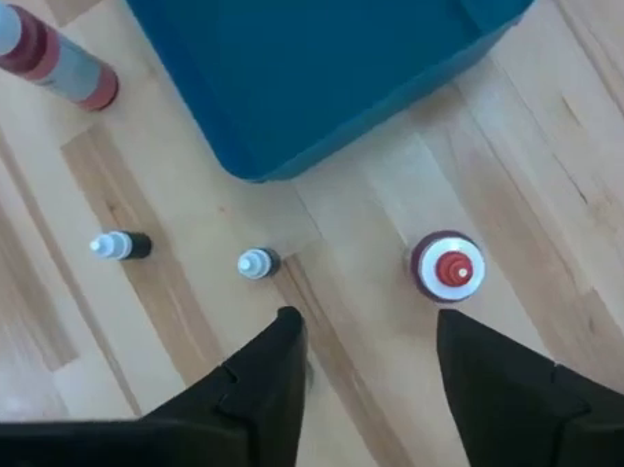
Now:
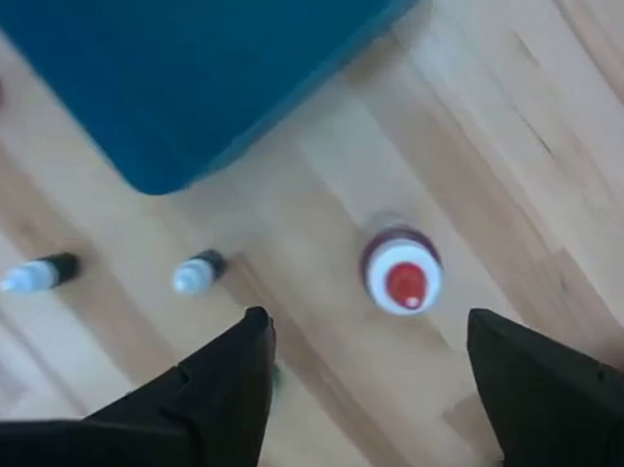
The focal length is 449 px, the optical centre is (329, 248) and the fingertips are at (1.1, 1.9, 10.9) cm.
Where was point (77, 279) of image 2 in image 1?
[145, 258]
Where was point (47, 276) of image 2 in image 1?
[123, 246]
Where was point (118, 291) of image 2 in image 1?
[178, 274]
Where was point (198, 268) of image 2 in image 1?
[261, 256]
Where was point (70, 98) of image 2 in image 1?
[189, 92]
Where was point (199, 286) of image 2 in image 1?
[260, 270]
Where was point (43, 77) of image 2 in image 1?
[165, 72]
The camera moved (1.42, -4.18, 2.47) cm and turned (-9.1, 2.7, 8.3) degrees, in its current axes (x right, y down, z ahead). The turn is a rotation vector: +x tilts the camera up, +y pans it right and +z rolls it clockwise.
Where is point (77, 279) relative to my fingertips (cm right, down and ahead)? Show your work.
In image 1: (145, 258)
Lens distortion: small
With the camera's turn undone = (145, 258) rotated by (9.1, -2.7, -8.3) degrees = (117, 215)
Parallax in y = 215 - 279 = -64 px
Pixels from centre = 215 - 248 = -33 px
Depth = (focal length × move down - pixels from centre × move ahead) / parallax = (449 × (-4.18) - (-33) × 2.47) / (-64) = (-1876.82 - (-81.51)) / (-64) = -1795.31 / (-64) = 28.1 cm
Right of the camera ≈ -16.0 cm
Down from the camera ≈ 1.9 cm
From the fingertips = (right, down, depth) - fingertips = (-16.0, 1.9, 28.1) - (1.1, 1.9, 10.9) = (-17.1, 0.0, 17.2) cm
Between the fingers? no
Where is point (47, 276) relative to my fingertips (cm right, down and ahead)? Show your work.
In image 1: (123, 246)
Lens distortion: small
With the camera's turn undone = (123, 246) rotated by (9.1, -2.7, -8.3) degrees = (92, 206)
Parallax in y = 206 - 276 = -70 px
Pixels from centre = 206 - 248 = -42 px
Depth = (focal length × move down - pixels from centre × move ahead) / parallax = (449 × (-4.18) - (-42) × 2.47) / (-70) = (-1876.82 - (-103.74)) / (-70) = -1773.08 / (-70) = 25.3 cm
Right of the camera ≈ -16.1 cm
Down from the camera ≈ 1.6 cm
From the fingertips = (right, down, depth) - fingertips = (-16.1, 1.6, 25.3) - (1.1, 1.9, 10.9) = (-17.2, -0.3, 14.4) cm
Between the fingers? no
